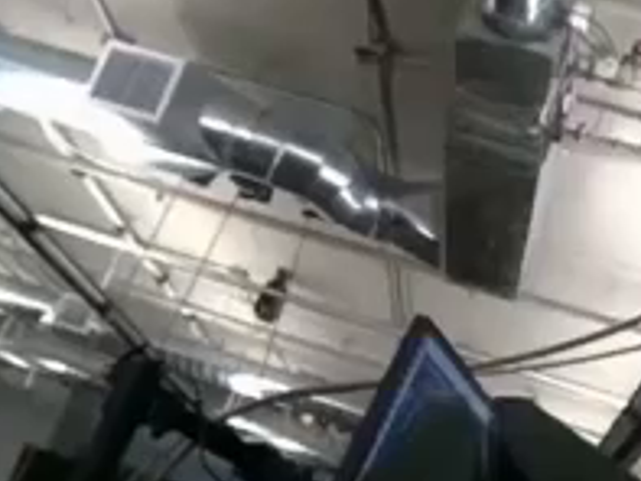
| the point at (499, 290) depth value | 3.98 m |
| the point at (219, 248) distance from viewpoint | 4.99 m |
| camera range to the point at (43, 63) | 3.61 m |
| distance camera to the point at (144, 287) | 5.10 m |
| the point at (1, 342) depth from viewpoint | 4.82 m |
| lens-to-point at (496, 40) distance | 2.64 m |
| the point at (330, 4) depth (from camera) | 3.11 m |
| the point at (1, 342)–the point at (499, 290) distance | 2.29 m |
